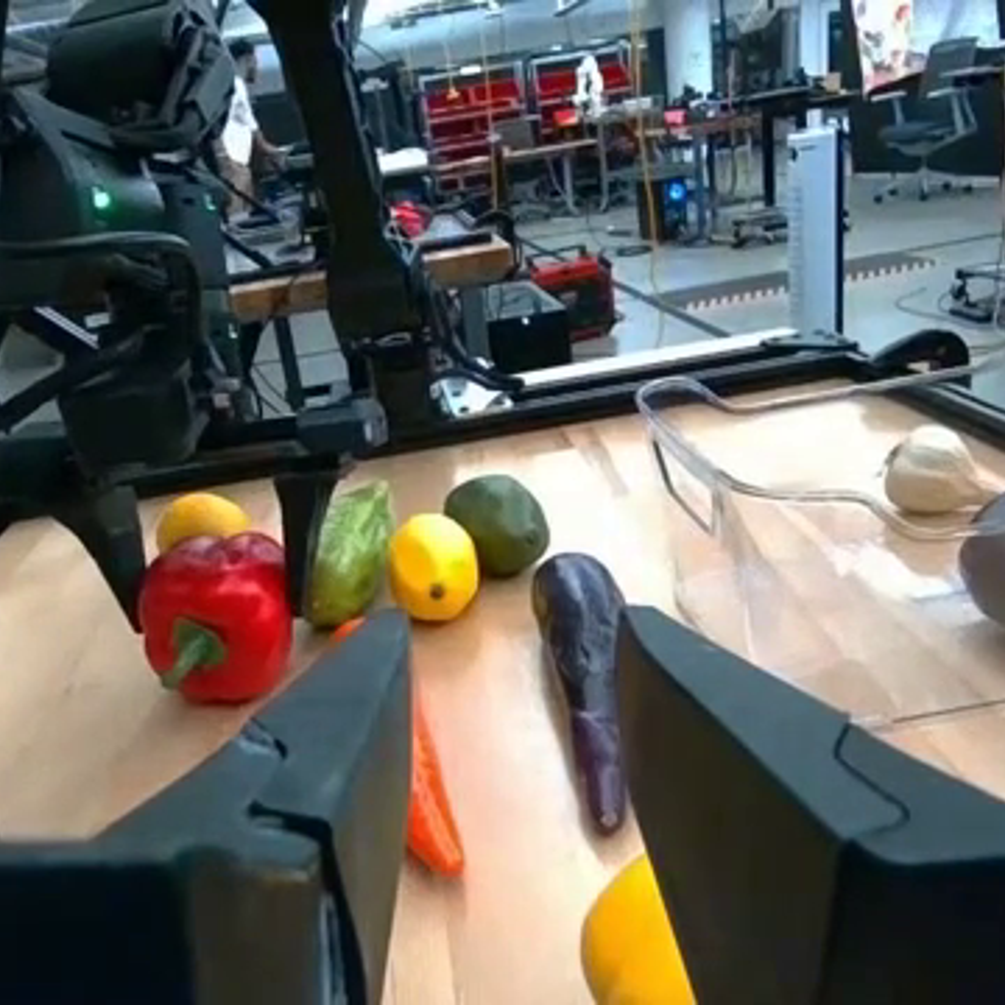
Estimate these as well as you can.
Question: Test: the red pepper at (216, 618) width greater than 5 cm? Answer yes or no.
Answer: Yes.

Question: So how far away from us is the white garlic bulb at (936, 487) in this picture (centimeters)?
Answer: 47.9 cm.

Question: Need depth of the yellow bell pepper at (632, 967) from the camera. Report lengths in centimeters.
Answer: 20.9 cm.

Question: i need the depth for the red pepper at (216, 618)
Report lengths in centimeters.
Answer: 41.6 cm.

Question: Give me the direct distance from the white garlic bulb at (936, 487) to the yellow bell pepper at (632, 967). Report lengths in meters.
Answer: 0.372 m.

